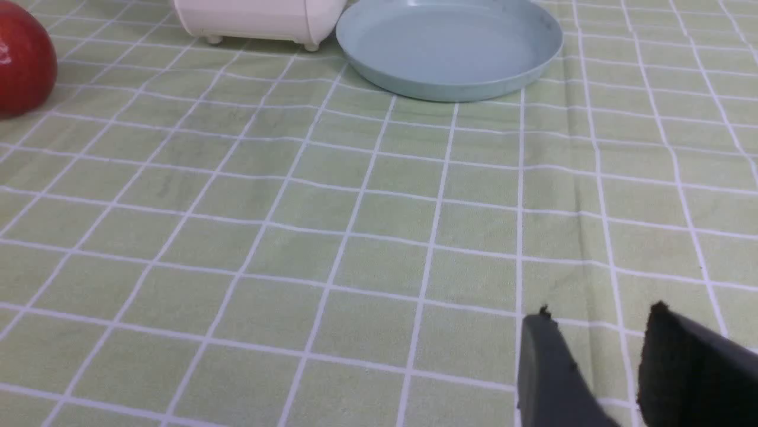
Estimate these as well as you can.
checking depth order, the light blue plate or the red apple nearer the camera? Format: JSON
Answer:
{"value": "red apple"}
